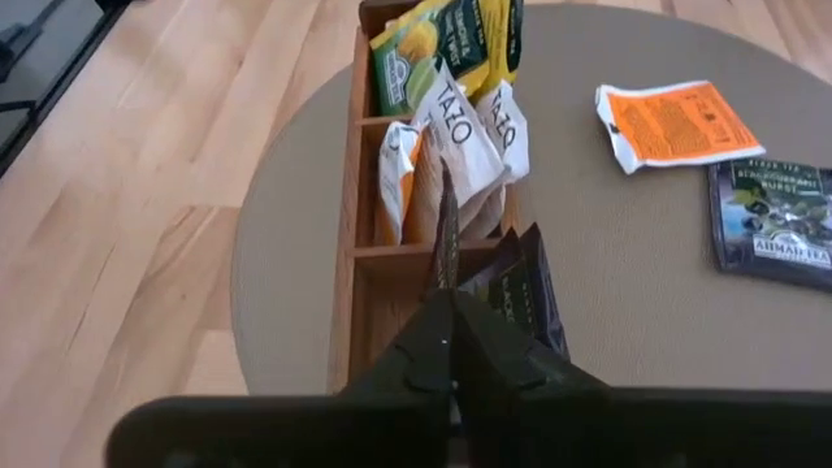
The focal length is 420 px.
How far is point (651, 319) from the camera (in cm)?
19.5
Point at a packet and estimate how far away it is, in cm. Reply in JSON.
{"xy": [674, 125], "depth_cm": 24.4}
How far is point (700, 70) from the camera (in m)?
0.270
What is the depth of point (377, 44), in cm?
24.1
